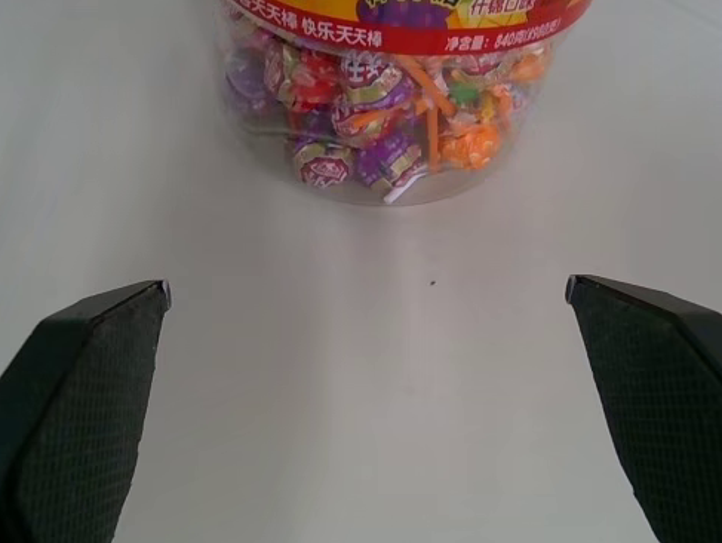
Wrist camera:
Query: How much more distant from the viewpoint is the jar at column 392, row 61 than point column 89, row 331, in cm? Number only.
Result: 9.7
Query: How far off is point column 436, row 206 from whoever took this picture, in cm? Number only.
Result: 25.0
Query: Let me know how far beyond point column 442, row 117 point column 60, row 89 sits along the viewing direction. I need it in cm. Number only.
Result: 6.0
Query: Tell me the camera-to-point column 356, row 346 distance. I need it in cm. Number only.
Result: 21.5
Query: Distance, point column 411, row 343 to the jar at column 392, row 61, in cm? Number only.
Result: 10.1
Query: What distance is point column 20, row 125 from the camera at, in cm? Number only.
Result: 24.7
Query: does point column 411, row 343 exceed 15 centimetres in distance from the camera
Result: yes
